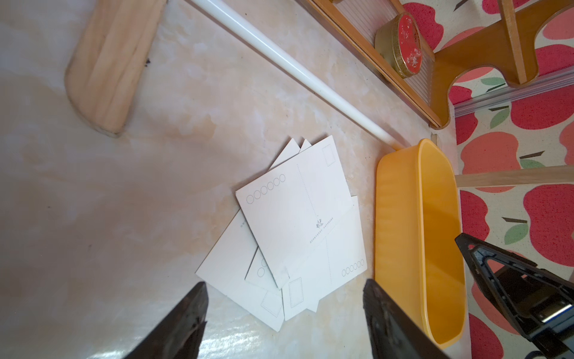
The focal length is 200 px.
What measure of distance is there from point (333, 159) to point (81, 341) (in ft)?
0.795

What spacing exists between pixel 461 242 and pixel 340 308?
0.167 m

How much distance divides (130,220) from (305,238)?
15.0 cm

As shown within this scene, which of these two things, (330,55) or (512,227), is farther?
(512,227)

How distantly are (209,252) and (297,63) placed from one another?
181 mm

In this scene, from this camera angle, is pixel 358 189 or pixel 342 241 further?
pixel 358 189

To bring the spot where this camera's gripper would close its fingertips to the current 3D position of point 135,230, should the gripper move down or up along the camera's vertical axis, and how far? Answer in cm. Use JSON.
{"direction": "up", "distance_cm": 1.9}

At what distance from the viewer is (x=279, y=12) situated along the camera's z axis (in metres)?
0.227

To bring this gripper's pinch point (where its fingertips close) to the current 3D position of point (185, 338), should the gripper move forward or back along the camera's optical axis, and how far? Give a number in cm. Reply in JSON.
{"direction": "back", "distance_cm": 2.0}

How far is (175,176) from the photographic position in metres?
0.143

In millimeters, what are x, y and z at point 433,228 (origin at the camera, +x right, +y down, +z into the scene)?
(259, 85, 346)

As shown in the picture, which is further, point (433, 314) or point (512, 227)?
point (512, 227)

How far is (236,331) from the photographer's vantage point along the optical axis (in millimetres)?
156

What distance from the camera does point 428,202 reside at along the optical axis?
0.359 meters

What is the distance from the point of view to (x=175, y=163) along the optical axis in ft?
0.473

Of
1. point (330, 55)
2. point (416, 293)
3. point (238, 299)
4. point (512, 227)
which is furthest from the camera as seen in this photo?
point (512, 227)

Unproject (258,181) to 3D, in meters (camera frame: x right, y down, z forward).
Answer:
(-0.022, 0.004, 0.182)

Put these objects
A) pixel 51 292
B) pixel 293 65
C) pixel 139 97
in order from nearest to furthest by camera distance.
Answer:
pixel 51 292, pixel 139 97, pixel 293 65

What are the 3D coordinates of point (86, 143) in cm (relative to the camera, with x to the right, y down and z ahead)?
(-11.6, -1.8, 11.8)

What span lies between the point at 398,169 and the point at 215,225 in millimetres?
244

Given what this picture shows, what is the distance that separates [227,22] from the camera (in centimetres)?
16.8

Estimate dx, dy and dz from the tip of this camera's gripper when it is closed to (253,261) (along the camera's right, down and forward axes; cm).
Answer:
(-2.6, 1.8, 7.5)

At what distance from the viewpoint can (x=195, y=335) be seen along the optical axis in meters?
0.083

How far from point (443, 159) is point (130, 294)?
415 mm

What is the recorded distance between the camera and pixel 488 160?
628mm

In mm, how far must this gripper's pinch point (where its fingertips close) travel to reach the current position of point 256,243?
83

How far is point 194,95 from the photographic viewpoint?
0.518 ft
